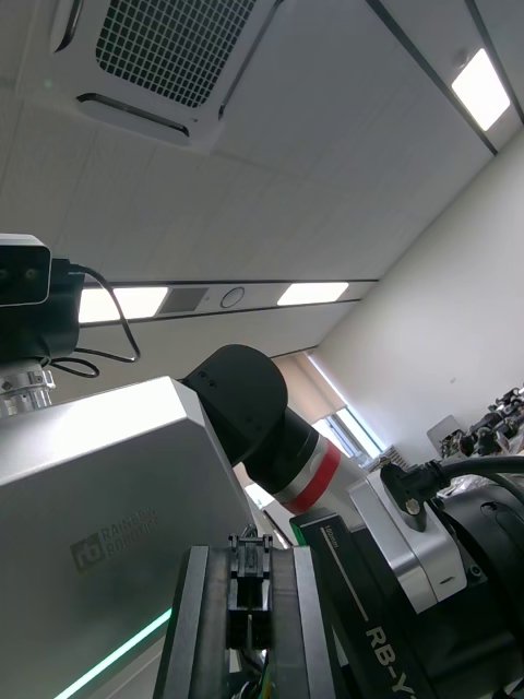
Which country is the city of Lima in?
Peru
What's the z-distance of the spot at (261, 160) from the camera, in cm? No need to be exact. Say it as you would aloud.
two hundred thirty-seven centimetres
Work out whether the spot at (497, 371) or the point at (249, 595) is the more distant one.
the spot at (497, 371)
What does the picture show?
A tilted, upward view of a robot with a silver-grey body and a black jointed arm, in a room with a white ceiling and lit panels.
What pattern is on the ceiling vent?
A grid of small squares
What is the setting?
An indoor room with robotic equipment
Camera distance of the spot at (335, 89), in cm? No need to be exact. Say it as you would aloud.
two hundred thirty centimetres
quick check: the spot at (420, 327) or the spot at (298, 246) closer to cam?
the spot at (298, 246)
